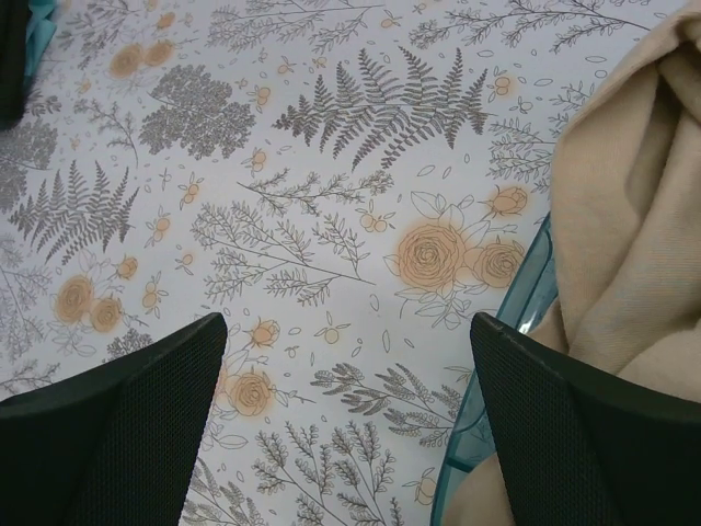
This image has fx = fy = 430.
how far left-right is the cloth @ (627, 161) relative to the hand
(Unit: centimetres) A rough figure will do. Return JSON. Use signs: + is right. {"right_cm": 9}
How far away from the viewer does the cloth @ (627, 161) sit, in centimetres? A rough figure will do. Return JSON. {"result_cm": 13}
